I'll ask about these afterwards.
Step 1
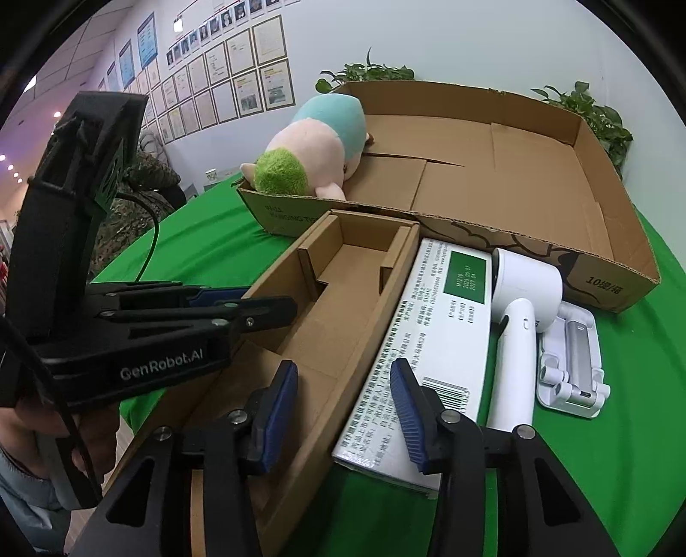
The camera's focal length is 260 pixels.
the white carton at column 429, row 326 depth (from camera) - 6.0 in
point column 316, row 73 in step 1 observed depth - 43.4 in
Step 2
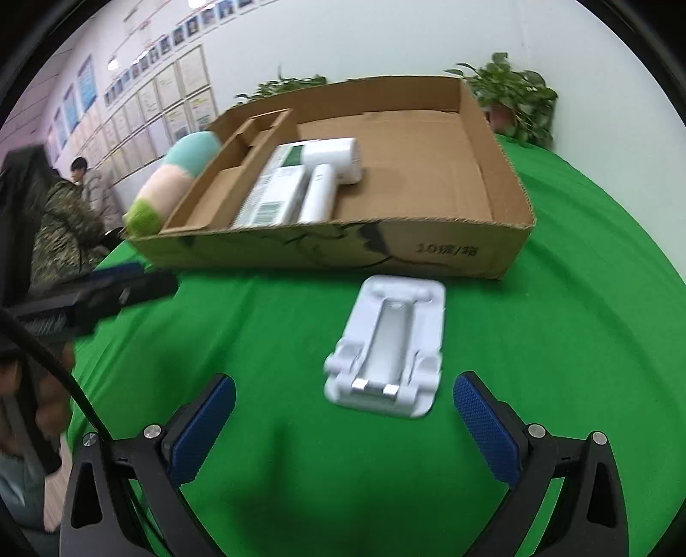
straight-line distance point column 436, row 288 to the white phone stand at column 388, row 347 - 2.8 in
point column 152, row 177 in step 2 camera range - 10.1 in
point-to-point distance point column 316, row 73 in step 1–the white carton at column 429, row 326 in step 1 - 63.8 in
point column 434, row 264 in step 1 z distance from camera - 7.4 in
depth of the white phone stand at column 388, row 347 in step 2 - 6.0 in
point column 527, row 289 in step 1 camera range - 6.6 in
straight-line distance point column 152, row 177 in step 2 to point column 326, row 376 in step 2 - 13.0 in
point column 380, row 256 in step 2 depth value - 8.3 in
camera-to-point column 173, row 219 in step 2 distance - 10.4 in
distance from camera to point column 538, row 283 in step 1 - 6.4 in
